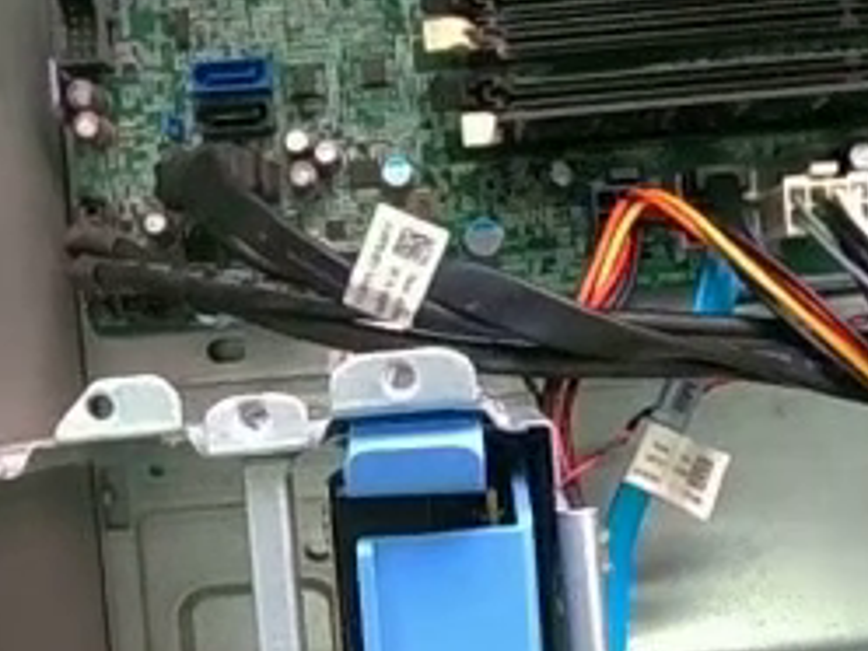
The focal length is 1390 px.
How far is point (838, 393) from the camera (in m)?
0.254
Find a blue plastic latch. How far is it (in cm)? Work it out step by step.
Pixel: (449, 600)
Opposite edges: (363, 625), (541, 611)
Size in pixels = sqrt((541 - 363)^2 + (625 - 611)^2) = 179 px
Actual size: about 2.1 cm
Depth = focal length * actual size / size in pixels = 1390 * 2.1 / 179 = 16.3 cm
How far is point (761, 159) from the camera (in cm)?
29.8
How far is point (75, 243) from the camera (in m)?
0.282
